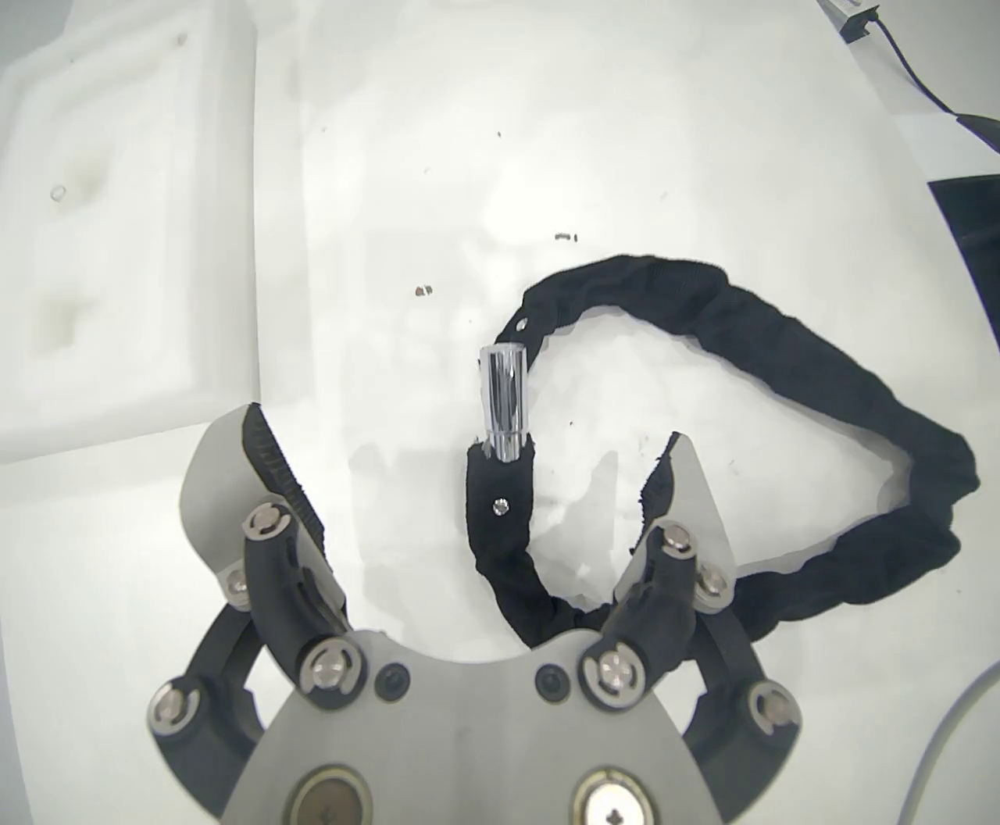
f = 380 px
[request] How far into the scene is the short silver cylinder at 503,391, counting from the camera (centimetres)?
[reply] about 14.8 centimetres
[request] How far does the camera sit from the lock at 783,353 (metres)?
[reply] about 0.158 metres
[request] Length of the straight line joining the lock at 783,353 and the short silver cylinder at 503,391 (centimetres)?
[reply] about 12.5 centimetres
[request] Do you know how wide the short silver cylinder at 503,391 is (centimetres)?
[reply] about 1.7 centimetres
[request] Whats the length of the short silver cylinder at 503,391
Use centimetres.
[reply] about 4.8 centimetres
